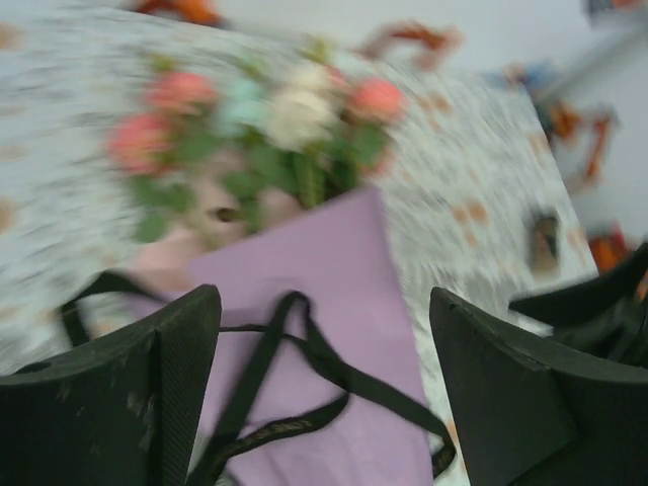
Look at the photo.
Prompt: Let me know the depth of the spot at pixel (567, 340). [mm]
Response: 247

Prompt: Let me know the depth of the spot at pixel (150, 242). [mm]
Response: 404

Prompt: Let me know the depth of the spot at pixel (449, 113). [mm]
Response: 678

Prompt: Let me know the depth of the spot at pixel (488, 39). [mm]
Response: 675

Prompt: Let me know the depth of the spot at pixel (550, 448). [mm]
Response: 68

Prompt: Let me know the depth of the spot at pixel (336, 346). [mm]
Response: 411

